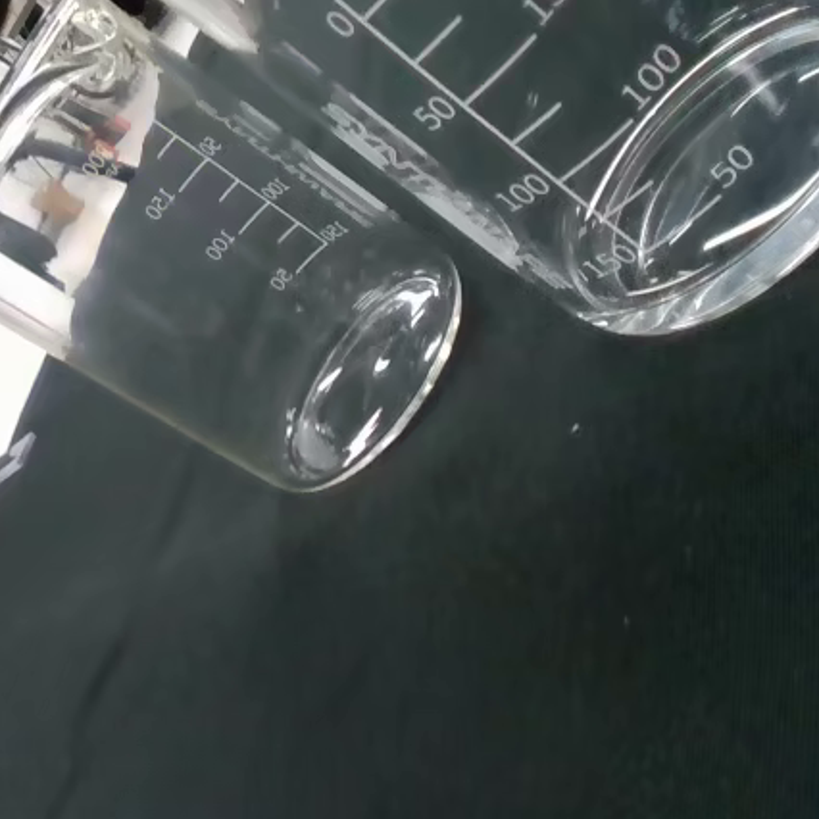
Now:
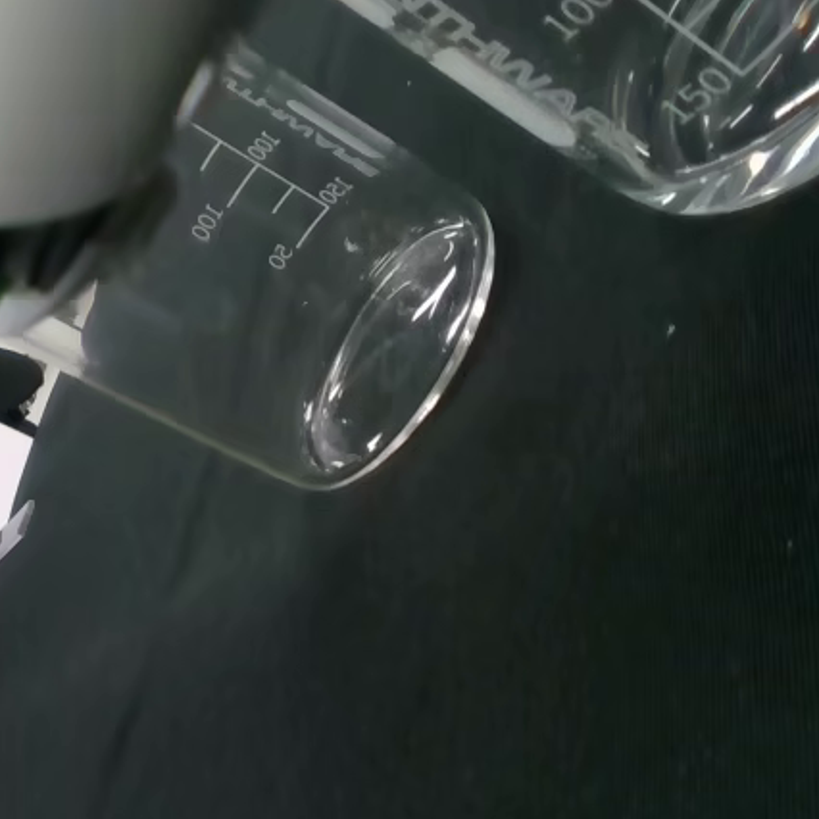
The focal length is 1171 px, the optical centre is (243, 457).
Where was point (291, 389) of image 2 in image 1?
[274, 400]
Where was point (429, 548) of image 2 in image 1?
[374, 563]
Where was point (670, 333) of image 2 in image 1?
[573, 431]
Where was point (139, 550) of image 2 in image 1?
[131, 506]
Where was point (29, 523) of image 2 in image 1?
[29, 455]
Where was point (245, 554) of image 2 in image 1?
[224, 532]
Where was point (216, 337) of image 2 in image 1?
[218, 348]
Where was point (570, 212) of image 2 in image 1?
[522, 295]
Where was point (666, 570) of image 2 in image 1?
[542, 621]
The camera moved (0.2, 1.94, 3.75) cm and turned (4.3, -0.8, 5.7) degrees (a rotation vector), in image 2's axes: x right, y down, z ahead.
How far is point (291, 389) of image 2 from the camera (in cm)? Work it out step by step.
Same point in image 1: (274, 400)
Lens distortion: small
With the camera's turn undone = (274, 400) rotated by (-4.3, 0.8, -5.7) degrees = (289, 484)
Parallax in y = 484 - 389 = 95 px
Pixels from centre = 484 - 457 = 27 px
Depth = (focal length · move down - pixels from centre · move ahead) / parallax = (1171 · 1.94 - 27 · 3.75) / 95 = (2271.74 - 101.25) / 95 = 2170.49 / 95 = 22.8 cm
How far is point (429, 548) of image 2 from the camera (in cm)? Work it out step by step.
Same point in image 1: (374, 563)
Lens distortion: small
With the camera's turn undone = (374, 563) rotated by (-4.3, 0.8, -5.7) degrees = (406, 638)
Parallax in y = 638 - 548 = 90 px
Pixels from centre = 638 - 457 = 181 px
Depth = (focal length · move down - pixels from centre · move ahead) / parallax = (1171 · 1.94 - 181 · 3.75) / 90 = (2271.74 - 678.75) / 90 = 1592.99 / 90 = 17.7 cm
